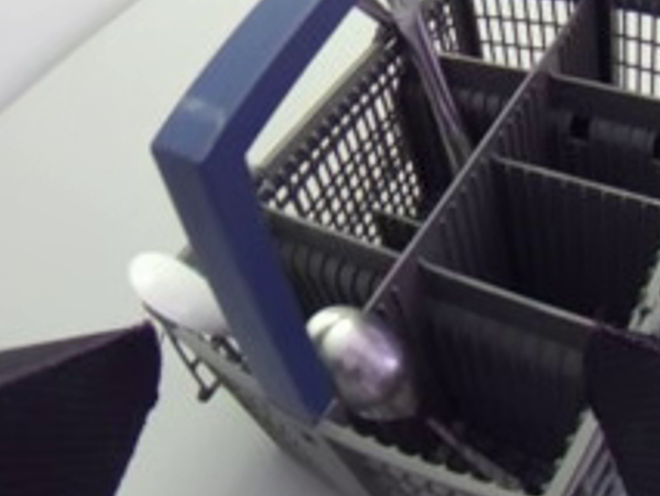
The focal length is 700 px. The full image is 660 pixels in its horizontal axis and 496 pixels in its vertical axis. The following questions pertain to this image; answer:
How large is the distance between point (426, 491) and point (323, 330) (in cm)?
5.4

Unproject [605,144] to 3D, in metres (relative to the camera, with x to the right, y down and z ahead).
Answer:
(0.109, -0.040, 0.260)

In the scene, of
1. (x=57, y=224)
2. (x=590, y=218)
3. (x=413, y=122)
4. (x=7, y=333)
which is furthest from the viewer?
(x=57, y=224)

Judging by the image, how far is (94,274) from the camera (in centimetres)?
43.0

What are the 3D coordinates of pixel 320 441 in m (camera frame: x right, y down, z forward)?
(-0.003, 0.056, 0.199)

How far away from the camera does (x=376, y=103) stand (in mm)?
305

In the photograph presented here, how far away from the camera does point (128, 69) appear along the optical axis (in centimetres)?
59.2

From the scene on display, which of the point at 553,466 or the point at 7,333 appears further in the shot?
the point at 7,333

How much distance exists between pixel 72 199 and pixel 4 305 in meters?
0.10

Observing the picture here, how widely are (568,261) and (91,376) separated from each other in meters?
0.21

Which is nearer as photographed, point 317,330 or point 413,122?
point 317,330

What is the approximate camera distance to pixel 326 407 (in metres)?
0.18

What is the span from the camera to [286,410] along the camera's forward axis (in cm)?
18.8

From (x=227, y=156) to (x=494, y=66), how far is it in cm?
17.6

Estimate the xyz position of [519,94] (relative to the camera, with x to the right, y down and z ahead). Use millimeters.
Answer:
(69, -56, 247)

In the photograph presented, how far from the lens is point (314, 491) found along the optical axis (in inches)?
11.69

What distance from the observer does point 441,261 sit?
0.23 m

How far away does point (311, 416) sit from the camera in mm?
182

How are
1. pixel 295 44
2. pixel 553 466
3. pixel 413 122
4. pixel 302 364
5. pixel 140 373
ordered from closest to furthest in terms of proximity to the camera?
1. pixel 140 373
2. pixel 295 44
3. pixel 302 364
4. pixel 553 466
5. pixel 413 122

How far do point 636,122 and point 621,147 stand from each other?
13 mm

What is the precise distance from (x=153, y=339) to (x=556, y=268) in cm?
19.2

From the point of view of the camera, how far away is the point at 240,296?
15.3 cm

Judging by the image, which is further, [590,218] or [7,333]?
[7,333]
